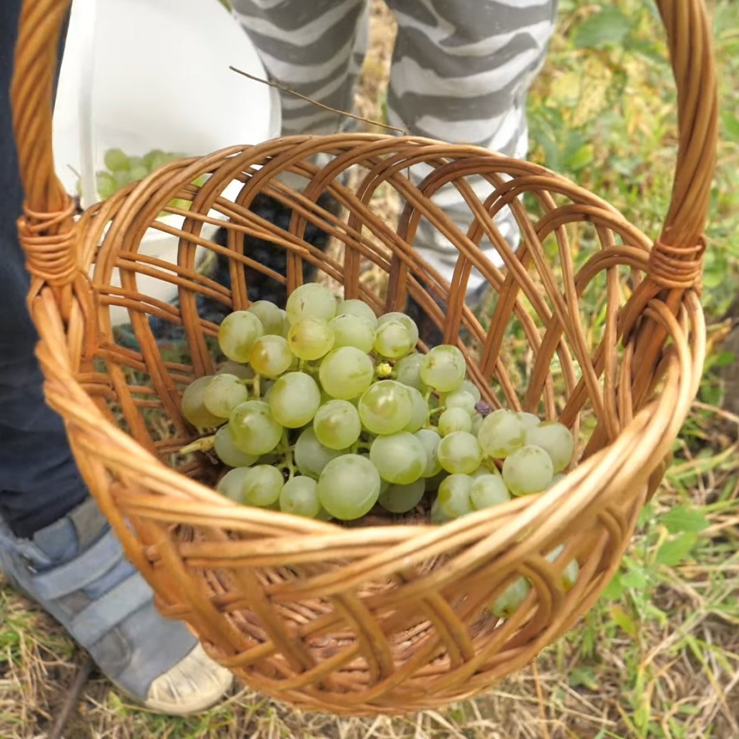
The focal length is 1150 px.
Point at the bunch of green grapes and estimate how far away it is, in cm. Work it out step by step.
Position in the image: (362, 416)
Edge pixels: (199, 377), (563, 469)
Span in the image = √((563 − 199)² + (469 − 377)²) = 375 px
Physical span ≈ 12.4 cm
Distance = focal length × physical span ÷ span in the image = 1150 × 12.4 ÷ 375 = 38.0 cm
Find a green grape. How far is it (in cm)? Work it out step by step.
Position in the image: (348, 487)
Edge pixels: (336, 517), (361, 457)
Span in the image = √((361 − 336)² + (517 − 457)²) = 65 px
Physical span ≈ 2.0 cm
Distance = focal length × physical span ÷ span in the image = 1150 × 2.0 ÷ 65 = 35.4 cm
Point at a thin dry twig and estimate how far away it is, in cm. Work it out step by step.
Position in the image: (315, 102)
Edge pixels: (228, 68), (404, 134)
Span in the image = √((404 − 228)² + (134 − 68)²) = 188 px
Physical span ≈ 6.8 cm
Distance = focal length × physical span ÷ span in the image = 1150 × 6.8 ÷ 188 = 41.6 cm
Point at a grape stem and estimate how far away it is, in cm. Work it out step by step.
Position in the image: (287, 454)
Edge pixels: (282, 432), (290, 479)
Span in the image = √((290 − 282)² + (479 − 432)²) = 48 px
Physical span ≈ 1.6 cm
Distance = focal length × physical span ÷ span in the image = 1150 × 1.6 ÷ 48 = 38.3 cm
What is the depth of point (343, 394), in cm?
37.8
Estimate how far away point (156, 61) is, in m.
0.60
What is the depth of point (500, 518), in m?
0.29
